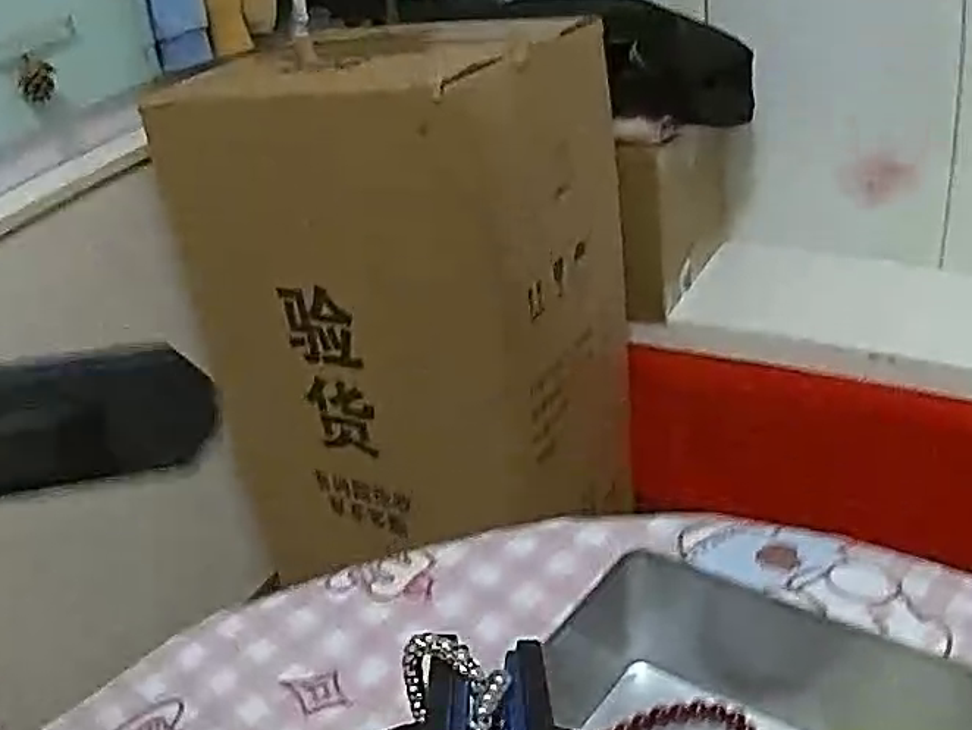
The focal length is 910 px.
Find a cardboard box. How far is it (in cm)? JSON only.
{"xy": [395, 209], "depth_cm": 83.7}
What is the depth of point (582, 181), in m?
0.97
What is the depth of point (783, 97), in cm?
125.6
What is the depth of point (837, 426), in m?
1.12
